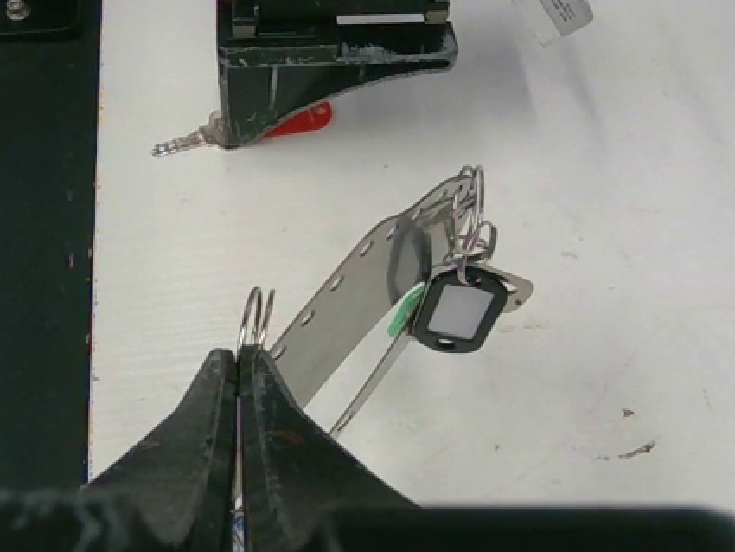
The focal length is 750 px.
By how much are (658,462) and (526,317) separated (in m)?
0.080

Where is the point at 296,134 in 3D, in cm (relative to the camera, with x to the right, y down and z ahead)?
(-3.8, -7.4, 39.0)

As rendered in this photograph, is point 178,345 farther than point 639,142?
No

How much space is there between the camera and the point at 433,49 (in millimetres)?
304

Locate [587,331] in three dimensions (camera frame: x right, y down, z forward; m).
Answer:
(0.097, 0.025, 0.358)

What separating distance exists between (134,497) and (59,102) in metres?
0.360

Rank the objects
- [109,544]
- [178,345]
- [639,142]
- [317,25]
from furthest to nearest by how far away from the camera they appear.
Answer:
[639,142] > [178,345] > [317,25] > [109,544]

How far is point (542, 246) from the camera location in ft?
1.232

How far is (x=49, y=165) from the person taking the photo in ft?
1.196

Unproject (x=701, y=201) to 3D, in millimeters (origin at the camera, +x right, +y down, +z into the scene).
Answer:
(162, -37, 398)

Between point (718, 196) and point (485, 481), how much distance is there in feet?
0.635

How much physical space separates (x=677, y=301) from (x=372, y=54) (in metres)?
0.185

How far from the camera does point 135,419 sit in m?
0.310

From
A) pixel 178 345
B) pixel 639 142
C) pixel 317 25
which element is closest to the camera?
pixel 317 25

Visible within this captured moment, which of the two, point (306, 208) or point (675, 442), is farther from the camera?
point (306, 208)

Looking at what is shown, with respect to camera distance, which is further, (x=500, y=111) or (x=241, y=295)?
(x=500, y=111)

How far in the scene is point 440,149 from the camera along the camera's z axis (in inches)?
15.59

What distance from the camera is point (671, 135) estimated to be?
41.6cm

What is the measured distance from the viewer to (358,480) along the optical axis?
0.276 ft

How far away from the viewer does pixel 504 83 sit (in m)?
0.421

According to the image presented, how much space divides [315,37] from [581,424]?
0.198 m

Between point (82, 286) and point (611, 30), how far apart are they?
0.325 meters

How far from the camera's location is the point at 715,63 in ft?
1.453
